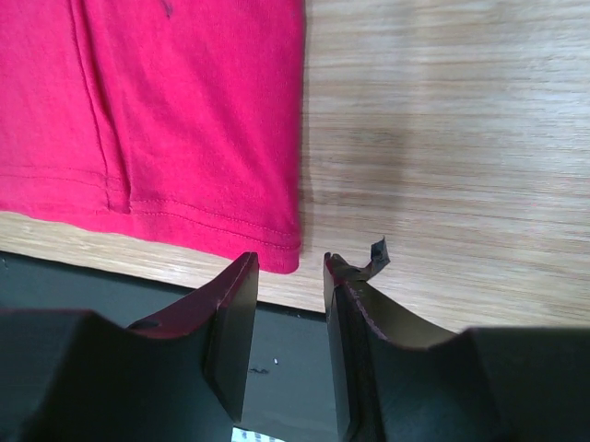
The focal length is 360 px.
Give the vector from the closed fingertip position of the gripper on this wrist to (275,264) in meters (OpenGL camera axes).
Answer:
(-0.007, -0.003, -0.024)

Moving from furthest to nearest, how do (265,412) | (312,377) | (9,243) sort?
(9,243)
(265,412)
(312,377)

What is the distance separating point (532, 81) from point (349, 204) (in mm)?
77

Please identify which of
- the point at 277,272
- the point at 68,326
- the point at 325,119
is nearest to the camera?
the point at 68,326

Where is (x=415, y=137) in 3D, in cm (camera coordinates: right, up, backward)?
(4.5, 3.1, -13.5)

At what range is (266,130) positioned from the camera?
0.149 meters

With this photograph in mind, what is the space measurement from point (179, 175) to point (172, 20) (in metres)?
0.066

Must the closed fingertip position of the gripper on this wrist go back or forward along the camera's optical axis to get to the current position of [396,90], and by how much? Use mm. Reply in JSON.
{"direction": "back", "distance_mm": 19}

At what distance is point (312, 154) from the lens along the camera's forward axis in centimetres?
15.1

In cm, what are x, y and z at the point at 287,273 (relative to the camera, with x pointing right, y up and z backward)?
(-0.4, -2.5, -17.5)

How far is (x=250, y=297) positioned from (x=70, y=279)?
187 mm

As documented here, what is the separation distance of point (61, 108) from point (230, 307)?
6.16 inches

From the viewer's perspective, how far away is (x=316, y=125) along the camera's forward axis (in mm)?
146

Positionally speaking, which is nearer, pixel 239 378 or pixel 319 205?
pixel 239 378

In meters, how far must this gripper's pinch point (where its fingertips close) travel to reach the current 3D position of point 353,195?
0.039

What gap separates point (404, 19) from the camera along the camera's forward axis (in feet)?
0.394

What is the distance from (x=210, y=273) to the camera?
0.202 metres

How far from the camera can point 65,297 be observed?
0.257 m

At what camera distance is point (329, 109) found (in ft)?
0.463

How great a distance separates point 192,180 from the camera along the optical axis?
17.2 centimetres

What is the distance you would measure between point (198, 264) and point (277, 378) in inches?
3.25

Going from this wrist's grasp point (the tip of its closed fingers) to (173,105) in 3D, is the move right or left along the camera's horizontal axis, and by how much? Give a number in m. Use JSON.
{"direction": "left", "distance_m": 0.051}

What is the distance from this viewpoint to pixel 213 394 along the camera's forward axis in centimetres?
7.4

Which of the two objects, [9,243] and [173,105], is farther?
[9,243]

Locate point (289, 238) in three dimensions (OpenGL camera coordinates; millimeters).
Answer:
(-3, -8, -166)

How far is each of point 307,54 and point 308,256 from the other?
8.8cm

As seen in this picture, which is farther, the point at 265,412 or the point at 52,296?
the point at 52,296
